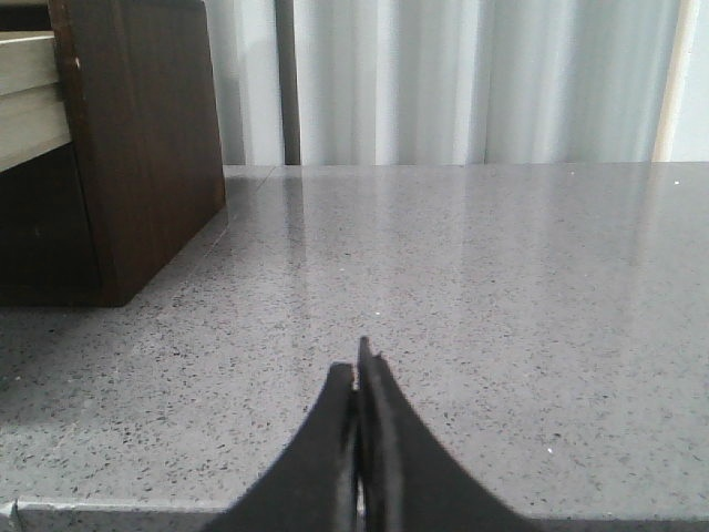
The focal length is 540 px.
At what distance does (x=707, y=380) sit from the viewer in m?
0.29

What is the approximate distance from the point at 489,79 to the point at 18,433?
68.9 centimetres

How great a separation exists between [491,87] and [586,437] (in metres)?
0.61

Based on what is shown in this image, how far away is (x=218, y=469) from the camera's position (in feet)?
0.78

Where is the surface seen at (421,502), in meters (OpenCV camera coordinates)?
(0.008, 0.030, 0.066)

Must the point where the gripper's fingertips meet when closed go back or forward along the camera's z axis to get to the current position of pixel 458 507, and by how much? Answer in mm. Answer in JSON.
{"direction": "back", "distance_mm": 52}

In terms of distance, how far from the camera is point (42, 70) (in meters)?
0.31

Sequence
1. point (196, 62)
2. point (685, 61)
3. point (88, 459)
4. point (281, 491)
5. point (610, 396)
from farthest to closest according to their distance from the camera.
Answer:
point (685, 61)
point (196, 62)
point (610, 396)
point (88, 459)
point (281, 491)

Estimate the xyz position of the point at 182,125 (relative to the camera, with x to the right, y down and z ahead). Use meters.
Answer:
(-0.147, -0.111, 0.479)

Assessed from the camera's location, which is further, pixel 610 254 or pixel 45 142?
pixel 610 254

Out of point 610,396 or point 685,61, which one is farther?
point 685,61

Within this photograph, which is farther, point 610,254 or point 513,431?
point 610,254

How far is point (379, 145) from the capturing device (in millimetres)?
787

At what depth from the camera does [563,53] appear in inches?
29.00

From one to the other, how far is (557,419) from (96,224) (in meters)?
0.30

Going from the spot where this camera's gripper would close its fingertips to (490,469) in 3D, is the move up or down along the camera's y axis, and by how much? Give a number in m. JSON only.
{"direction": "down", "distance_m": 0.061}

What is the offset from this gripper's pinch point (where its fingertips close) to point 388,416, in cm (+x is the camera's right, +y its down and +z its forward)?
(0.3, -0.6, -2.8)

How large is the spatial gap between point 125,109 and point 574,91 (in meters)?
0.61

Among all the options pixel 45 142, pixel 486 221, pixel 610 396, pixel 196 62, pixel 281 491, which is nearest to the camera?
pixel 281 491

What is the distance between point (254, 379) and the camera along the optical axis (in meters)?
0.30

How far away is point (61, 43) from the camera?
0.32m

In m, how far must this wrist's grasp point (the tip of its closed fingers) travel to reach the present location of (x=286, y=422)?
0.16

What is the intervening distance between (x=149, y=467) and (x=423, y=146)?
0.63m

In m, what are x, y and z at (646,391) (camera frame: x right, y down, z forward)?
(0.152, 0.072, 0.284)

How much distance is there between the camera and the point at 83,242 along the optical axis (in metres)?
0.36

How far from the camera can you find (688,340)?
331mm

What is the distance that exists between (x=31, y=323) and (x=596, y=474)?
13.48 inches
